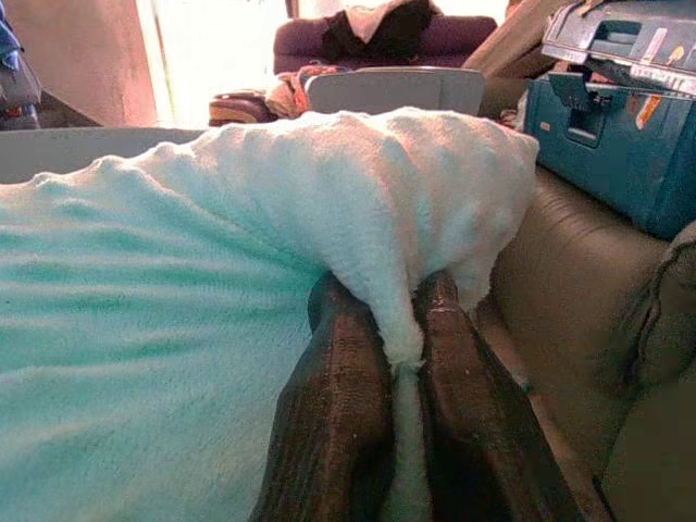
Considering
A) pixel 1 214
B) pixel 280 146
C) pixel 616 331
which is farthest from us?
pixel 616 331

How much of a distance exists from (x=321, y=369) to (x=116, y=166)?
0.378 ft

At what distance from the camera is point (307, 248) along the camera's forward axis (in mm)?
99

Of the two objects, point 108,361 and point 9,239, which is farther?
point 9,239

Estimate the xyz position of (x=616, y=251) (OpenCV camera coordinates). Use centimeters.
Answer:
(36.9, -0.8, 60.8)

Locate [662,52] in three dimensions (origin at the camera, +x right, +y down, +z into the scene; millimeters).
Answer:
(429, -280, 603)

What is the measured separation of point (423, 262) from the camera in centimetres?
9.3

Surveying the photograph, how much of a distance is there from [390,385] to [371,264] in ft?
0.07

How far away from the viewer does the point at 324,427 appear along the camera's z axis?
58 millimetres

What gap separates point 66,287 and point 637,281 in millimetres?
615

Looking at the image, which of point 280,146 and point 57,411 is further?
point 280,146

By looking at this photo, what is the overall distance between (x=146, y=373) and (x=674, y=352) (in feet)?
1.99

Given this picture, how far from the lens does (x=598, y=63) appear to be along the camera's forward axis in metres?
0.78

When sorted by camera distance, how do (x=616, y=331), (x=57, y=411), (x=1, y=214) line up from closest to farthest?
(x=57, y=411) → (x=1, y=214) → (x=616, y=331)

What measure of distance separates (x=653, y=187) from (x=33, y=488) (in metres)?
0.71

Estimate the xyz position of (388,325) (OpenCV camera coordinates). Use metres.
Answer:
(0.006, 0.011, 0.072)

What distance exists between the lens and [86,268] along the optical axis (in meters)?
0.12

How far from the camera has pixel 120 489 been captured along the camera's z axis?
0.261 ft

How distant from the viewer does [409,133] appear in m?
0.11

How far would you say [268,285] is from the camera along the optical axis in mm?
112

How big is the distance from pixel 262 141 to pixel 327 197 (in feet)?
0.13

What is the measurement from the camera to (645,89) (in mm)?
631

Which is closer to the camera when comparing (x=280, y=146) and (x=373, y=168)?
(x=373, y=168)
